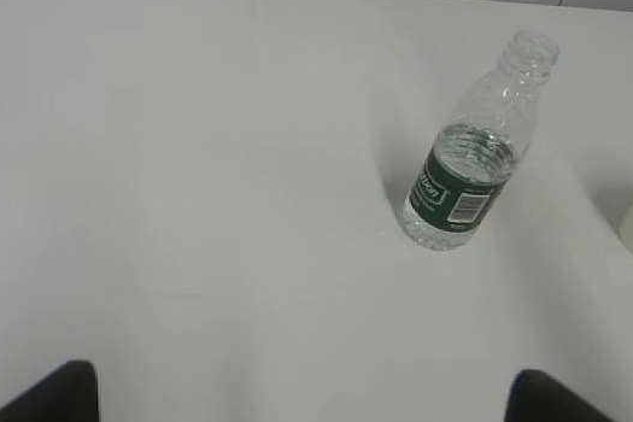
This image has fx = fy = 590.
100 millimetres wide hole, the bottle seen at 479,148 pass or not Yes
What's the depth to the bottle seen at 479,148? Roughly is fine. 39 centimetres
